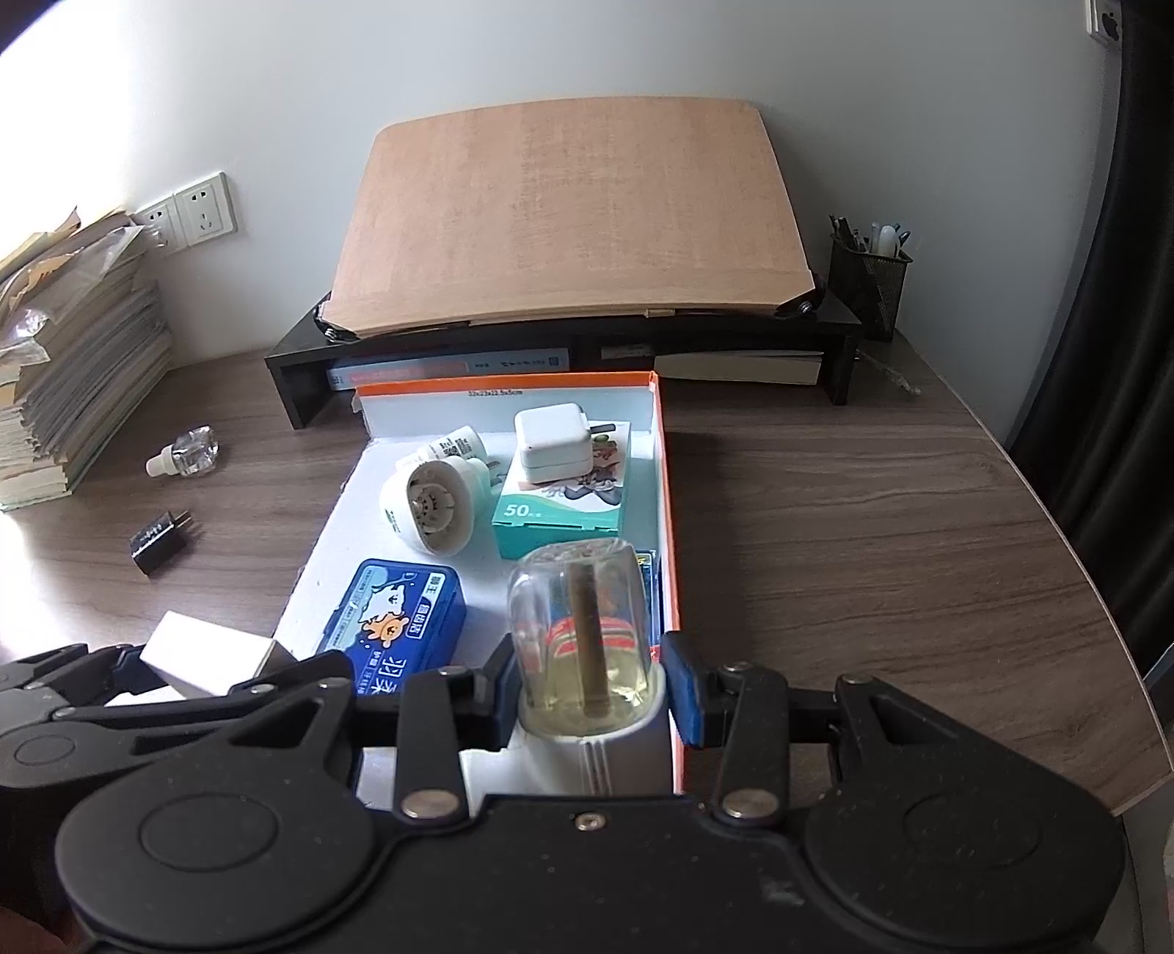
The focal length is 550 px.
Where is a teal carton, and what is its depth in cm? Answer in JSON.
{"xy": [577, 508], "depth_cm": 29.3}
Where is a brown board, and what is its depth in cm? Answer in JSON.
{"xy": [629, 203], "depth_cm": 39.0}
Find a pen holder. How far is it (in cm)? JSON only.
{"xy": [862, 279], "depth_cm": 47.1}
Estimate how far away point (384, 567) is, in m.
0.268
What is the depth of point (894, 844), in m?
0.044
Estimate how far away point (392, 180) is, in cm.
41.3
